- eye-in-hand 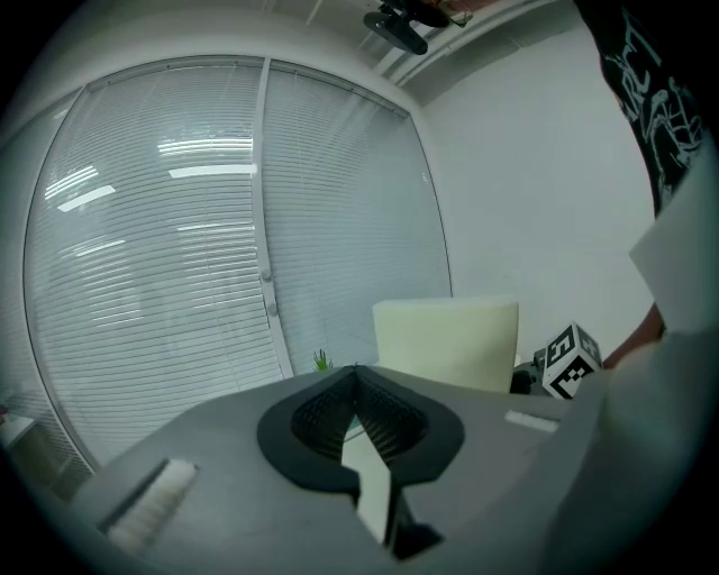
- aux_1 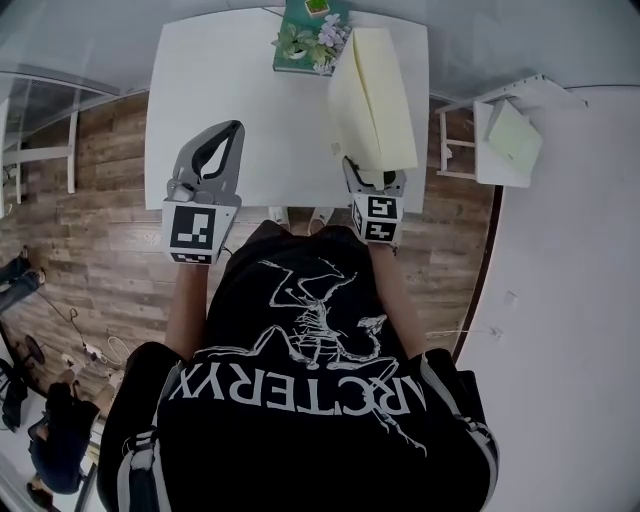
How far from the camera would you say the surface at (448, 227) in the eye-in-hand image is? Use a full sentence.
Along the camera's viewing axis, the surface at (448, 227) in the eye-in-hand image is 1.113m out.
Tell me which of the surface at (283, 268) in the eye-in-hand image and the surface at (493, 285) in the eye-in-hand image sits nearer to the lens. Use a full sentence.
Of the surface at (283, 268) in the eye-in-hand image and the surface at (493, 285) in the eye-in-hand image, nearest the camera position is the surface at (283, 268) in the eye-in-hand image.
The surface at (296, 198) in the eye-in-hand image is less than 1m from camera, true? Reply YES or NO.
YES
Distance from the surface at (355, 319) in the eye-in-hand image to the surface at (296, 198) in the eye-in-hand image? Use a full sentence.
distance from the surface at (296, 198) in the eye-in-hand image to the surface at (355, 319) in the eye-in-hand image is roughly 0.514m
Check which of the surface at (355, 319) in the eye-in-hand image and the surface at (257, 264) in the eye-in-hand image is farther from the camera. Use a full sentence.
Out of the surface at (355, 319) in the eye-in-hand image and the surface at (257, 264) in the eye-in-hand image, the one further from the camera is the surface at (355, 319) in the eye-in-hand image.
